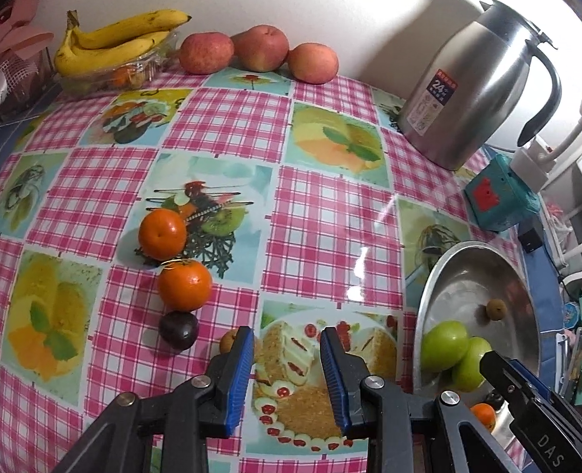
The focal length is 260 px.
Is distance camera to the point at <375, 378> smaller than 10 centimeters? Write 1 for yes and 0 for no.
1
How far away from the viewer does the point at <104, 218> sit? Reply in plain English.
Roughly 17.9 centimeters from the viewpoint.
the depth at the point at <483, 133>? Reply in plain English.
24.9 centimeters or so.
